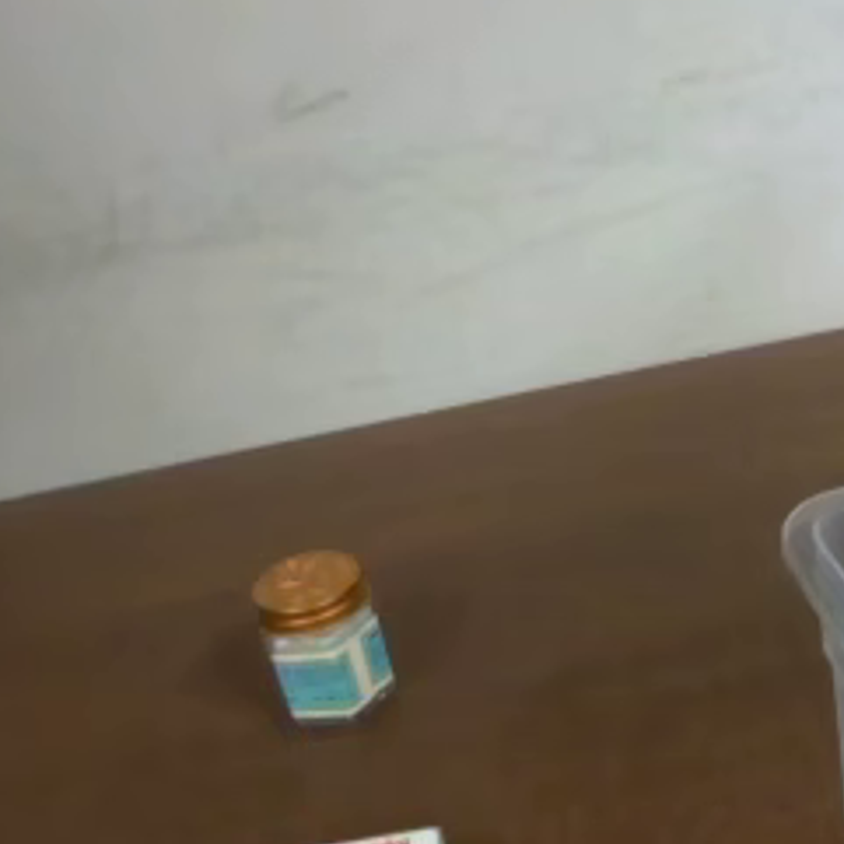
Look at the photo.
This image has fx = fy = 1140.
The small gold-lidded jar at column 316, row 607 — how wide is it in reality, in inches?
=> around 1.5 inches
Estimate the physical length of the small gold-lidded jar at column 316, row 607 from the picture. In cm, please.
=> around 6.1 centimeters
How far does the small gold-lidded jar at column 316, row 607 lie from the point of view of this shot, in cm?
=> around 38.9 centimeters
